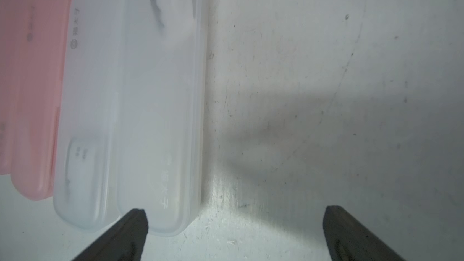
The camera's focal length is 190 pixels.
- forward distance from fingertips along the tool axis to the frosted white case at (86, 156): 7.2 centimeters
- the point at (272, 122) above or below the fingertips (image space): Above
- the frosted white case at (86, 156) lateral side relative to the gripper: Left
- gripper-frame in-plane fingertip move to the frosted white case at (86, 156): Left 12.7 centimeters, down 2.9 centimeters
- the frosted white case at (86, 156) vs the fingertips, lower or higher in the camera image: Higher
